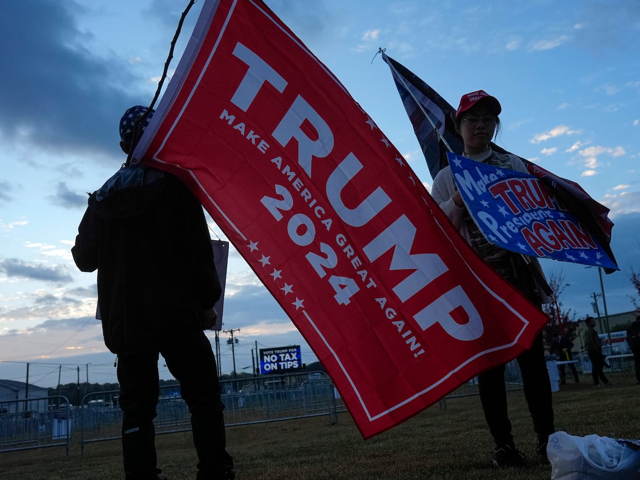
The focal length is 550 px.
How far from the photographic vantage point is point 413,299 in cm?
252

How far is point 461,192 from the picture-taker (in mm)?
2812

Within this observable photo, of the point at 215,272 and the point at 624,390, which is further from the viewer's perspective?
the point at 624,390

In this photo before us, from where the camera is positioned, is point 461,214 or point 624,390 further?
point 624,390

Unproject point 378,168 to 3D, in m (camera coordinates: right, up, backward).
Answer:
(0.28, 0.35, -2.64)

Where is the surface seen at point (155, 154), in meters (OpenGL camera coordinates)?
(-0.85, 0.44, -2.83)

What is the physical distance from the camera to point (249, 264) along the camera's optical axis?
9.00 feet

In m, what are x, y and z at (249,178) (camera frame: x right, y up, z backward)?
(-0.35, 0.31, -2.75)

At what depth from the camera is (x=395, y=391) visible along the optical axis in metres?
2.46

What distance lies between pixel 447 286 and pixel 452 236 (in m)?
0.24

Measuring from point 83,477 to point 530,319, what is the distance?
492 centimetres

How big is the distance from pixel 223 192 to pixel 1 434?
11086mm

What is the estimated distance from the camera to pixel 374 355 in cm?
250

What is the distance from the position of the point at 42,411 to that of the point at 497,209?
11556 mm

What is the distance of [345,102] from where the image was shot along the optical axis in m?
2.71

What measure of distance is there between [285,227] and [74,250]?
3.87 ft

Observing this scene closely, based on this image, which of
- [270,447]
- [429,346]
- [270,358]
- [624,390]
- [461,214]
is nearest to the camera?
[429,346]

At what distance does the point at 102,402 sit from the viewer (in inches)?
507

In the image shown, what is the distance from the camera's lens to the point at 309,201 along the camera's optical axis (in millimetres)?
2640

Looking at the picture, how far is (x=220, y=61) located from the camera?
278cm

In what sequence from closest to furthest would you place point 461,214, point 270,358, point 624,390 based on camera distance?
1. point 461,214
2. point 624,390
3. point 270,358

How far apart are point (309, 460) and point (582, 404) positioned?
18.8ft

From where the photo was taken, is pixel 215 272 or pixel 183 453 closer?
pixel 215 272
